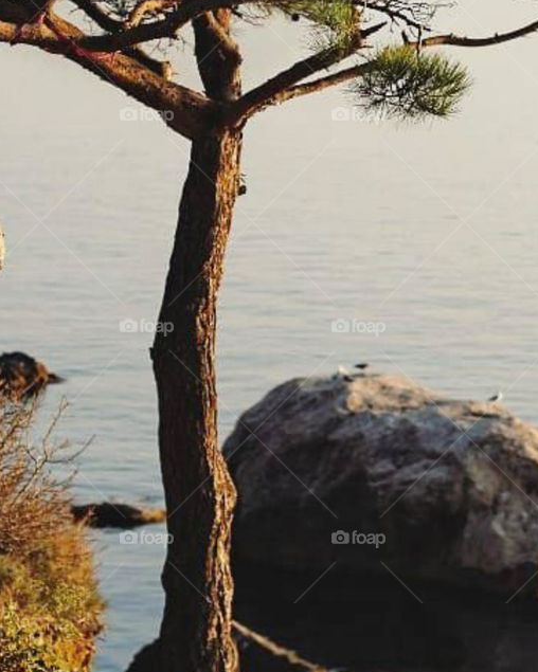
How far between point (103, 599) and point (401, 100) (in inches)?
284

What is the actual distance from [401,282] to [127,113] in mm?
19796

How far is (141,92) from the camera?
14.0 meters

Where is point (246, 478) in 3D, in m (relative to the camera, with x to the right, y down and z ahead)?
(-0.26, 1.64, 21.66)

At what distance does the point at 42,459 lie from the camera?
55.0 feet

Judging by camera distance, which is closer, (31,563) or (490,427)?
(31,563)

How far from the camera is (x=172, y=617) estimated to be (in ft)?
48.7

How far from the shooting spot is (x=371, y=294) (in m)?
34.1

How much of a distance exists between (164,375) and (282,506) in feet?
23.0

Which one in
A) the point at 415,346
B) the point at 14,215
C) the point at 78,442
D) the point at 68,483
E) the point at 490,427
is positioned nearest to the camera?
the point at 68,483

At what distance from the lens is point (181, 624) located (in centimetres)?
1478

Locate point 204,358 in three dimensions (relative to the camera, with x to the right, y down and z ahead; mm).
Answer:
(-497, 171, 14644)

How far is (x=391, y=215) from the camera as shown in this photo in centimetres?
4411

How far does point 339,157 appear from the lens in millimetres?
56828

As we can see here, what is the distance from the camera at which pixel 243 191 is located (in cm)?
1548

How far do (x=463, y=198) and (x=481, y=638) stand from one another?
25.3 meters

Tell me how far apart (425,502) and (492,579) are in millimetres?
1145

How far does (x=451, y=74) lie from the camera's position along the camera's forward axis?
13.0 m

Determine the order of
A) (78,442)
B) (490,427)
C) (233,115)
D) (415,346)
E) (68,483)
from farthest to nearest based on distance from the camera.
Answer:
(415,346), (78,442), (490,427), (68,483), (233,115)

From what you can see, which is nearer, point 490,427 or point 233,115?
point 233,115

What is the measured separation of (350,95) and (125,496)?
39.7 ft

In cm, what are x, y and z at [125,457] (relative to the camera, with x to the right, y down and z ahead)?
(-199, 169, 2634)

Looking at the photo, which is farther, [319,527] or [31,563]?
[319,527]
